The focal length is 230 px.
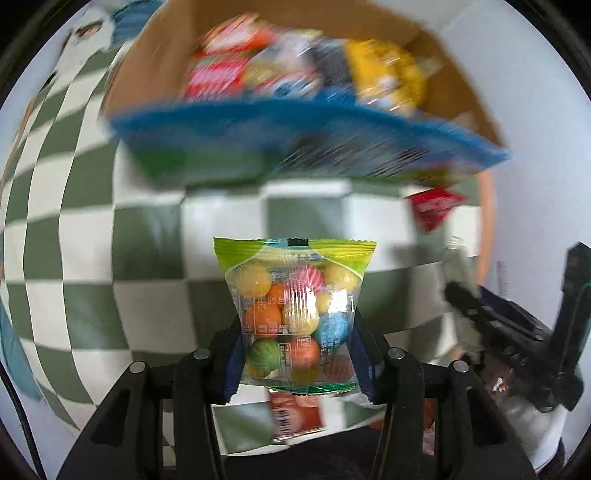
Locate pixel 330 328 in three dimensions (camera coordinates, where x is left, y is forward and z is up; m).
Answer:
(-0.014, 0.091, -0.033)

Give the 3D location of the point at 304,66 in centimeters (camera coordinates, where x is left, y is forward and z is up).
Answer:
(-0.9, 18.5, 19.5)

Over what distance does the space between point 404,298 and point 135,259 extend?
0.276 m

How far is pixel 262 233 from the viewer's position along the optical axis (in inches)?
7.91

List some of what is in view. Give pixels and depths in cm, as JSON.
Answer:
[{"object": "red-orange packet", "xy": [295, 413], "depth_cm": 21.0}, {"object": "open blue-and-green milk carton box", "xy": [295, 126], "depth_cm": 11.5}]

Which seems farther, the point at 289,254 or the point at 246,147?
the point at 246,147

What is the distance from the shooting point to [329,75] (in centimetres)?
19.1

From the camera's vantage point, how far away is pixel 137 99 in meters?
0.099

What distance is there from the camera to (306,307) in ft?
0.299

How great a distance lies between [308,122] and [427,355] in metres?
0.298

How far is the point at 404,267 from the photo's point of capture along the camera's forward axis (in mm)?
224

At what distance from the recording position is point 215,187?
193 mm

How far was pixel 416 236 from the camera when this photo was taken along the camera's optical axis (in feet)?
0.751

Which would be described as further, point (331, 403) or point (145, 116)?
point (331, 403)

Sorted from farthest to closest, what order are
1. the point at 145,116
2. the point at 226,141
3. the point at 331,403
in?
1. the point at 331,403
2. the point at 226,141
3. the point at 145,116

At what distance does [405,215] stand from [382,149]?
0.100m

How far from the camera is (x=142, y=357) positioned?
0.168 m
